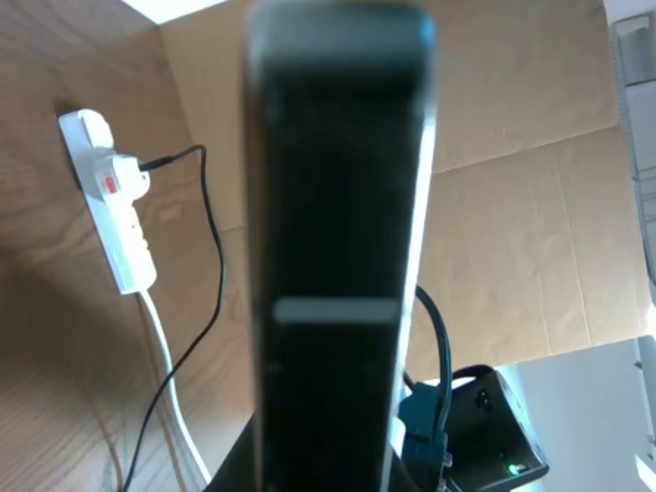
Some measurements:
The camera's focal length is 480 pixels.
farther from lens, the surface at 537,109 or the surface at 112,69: The surface at 537,109.
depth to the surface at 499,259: 93.9 cm.
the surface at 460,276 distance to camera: 94.8 cm.
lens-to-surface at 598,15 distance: 84.8 cm.
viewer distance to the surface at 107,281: 52.3 cm.
